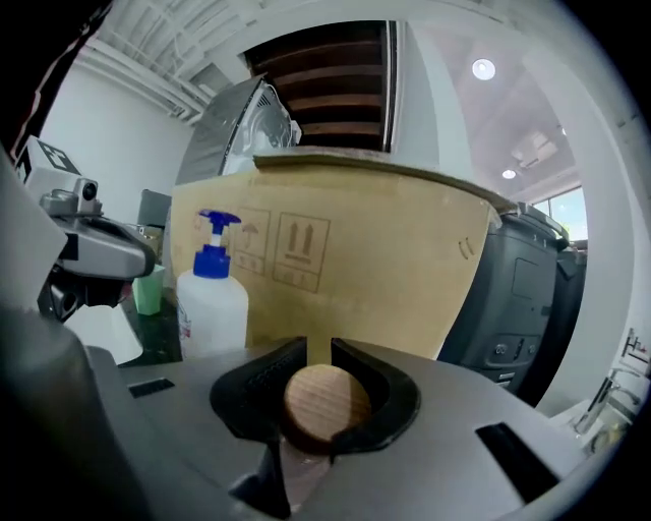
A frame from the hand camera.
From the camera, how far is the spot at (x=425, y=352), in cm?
Its depth is about 11.5 centimetres.

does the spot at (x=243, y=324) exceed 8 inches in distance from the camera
No

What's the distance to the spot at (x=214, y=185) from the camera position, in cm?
About 17.0 centimetres from the camera.

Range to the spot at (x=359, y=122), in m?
I'd estimate 1.170 metres.

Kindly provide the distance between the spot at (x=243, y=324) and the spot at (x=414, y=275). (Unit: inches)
I get 5.5 inches.

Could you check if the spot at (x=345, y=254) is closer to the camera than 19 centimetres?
Yes

